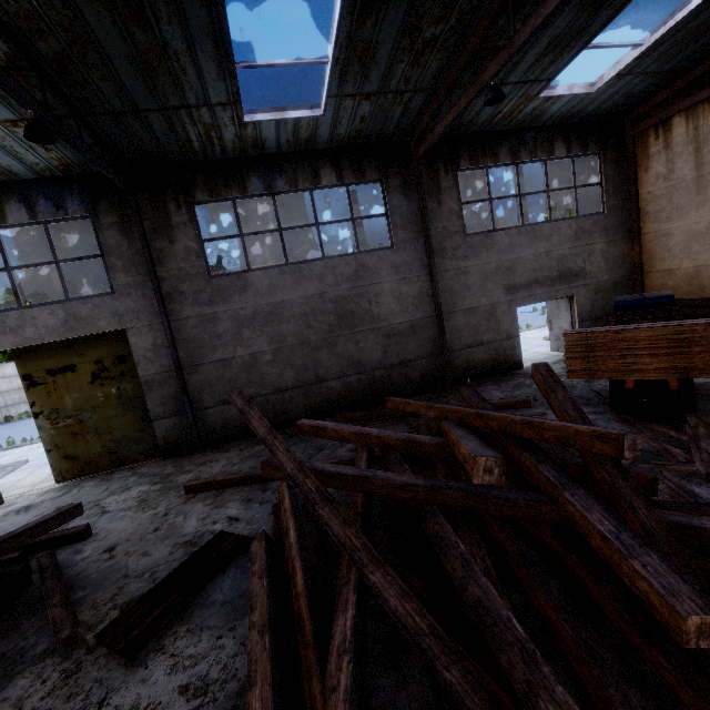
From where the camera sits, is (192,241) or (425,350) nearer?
(192,241)

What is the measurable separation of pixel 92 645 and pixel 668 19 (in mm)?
15843

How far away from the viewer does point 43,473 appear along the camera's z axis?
11.4 metres

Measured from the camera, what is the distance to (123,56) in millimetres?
6094

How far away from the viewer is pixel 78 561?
239 inches

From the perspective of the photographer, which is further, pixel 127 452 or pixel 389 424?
pixel 127 452

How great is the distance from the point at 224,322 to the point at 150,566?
6.31 meters

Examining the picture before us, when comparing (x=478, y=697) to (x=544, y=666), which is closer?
(x=544, y=666)

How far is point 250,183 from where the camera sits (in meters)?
9.95

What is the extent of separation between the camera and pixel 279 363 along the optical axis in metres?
10.7

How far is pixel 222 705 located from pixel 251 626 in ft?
2.29

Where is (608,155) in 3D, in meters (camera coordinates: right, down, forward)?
(8.82, -6.93, 12.35)

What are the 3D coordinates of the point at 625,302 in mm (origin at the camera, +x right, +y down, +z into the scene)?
(5995, -1170, 7879)

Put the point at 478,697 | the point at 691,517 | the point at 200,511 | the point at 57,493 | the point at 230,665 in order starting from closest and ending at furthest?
the point at 478,697
the point at 691,517
the point at 230,665
the point at 200,511
the point at 57,493

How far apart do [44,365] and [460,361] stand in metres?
12.2

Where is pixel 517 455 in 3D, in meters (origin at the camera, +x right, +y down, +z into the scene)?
(2.07, 1.28, 4.52)

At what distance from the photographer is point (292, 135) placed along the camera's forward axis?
9.38 m

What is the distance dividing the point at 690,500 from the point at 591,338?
3.09 metres

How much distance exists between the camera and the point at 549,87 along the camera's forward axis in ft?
32.5

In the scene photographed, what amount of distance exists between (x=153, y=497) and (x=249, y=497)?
2541mm

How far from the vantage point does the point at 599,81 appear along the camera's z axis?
10000 millimetres

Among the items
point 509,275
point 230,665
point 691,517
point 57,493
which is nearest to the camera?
point 691,517

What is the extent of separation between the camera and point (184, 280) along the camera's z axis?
9.86m
